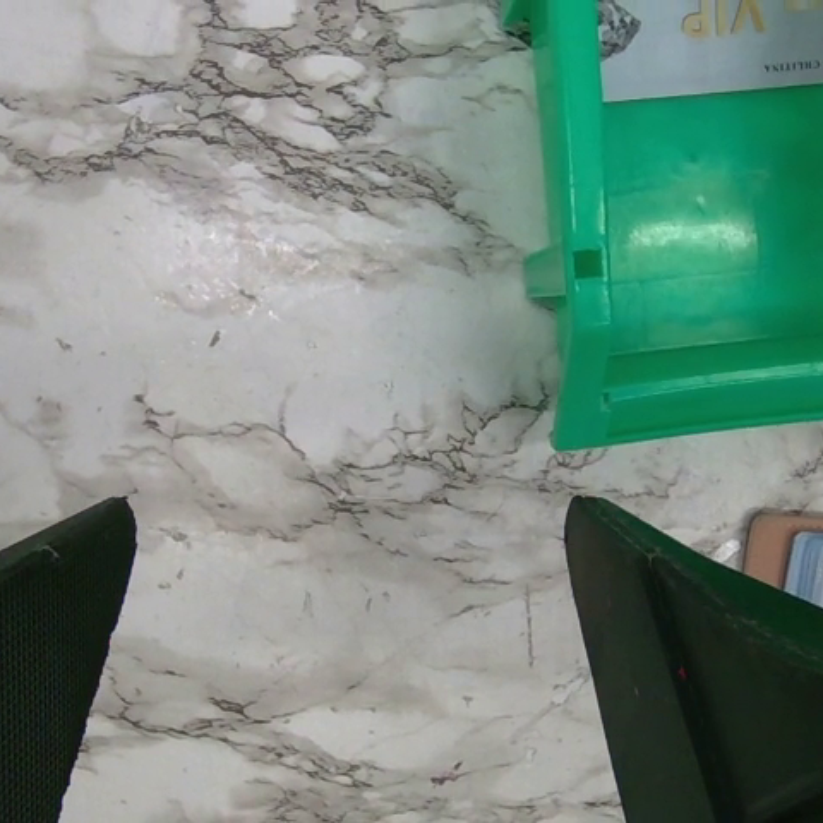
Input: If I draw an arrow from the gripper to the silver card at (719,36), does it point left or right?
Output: right
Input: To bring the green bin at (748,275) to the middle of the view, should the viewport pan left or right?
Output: right
